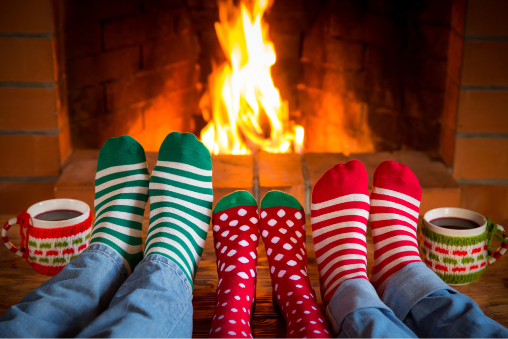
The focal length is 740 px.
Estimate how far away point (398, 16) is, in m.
1.493
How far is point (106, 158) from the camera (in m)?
1.173
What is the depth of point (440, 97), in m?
1.456
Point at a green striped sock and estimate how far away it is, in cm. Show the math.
Pixel: (180, 202)
Edge pixels: (184, 133), (190, 284)
Apparent size = √((190 - 184)² + (284 - 133)²) = 151 px
True size ≈ 23.0 cm
Depth = focal length × true size / apparent size = 740 × 23.0 / 151 = 112.7 cm
